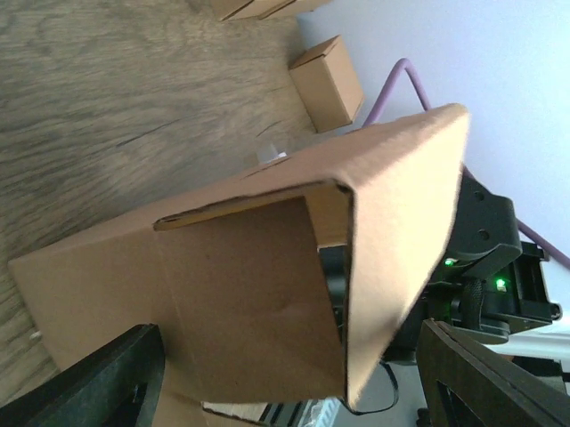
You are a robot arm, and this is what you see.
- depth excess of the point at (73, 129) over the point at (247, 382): 6.1 inches.
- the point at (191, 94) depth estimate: 13.7 inches.
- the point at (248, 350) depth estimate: 3.5 inches.
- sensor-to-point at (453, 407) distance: 3.2 inches.
